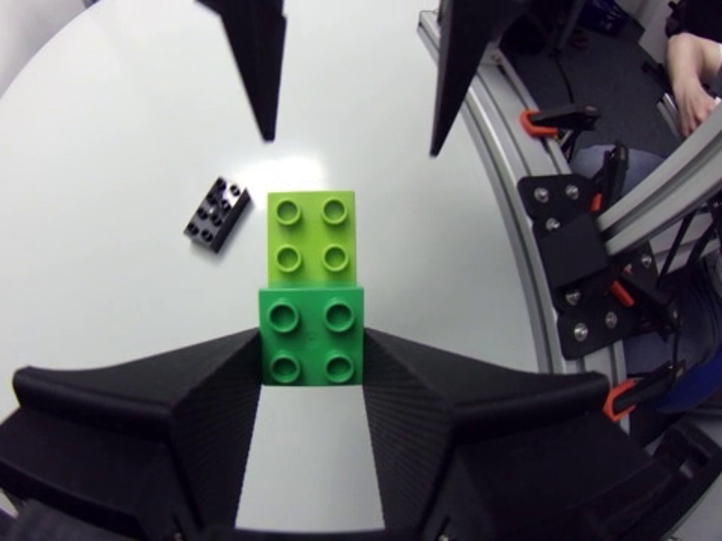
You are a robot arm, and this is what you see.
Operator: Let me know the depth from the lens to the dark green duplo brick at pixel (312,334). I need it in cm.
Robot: 9.8 cm
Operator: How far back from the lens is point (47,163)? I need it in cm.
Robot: 29.8 cm
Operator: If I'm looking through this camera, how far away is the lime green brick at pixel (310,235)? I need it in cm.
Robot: 11.6 cm
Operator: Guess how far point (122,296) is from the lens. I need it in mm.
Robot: 261 mm
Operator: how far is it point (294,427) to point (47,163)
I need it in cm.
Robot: 45.8 cm
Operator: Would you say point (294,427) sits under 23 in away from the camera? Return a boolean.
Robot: True
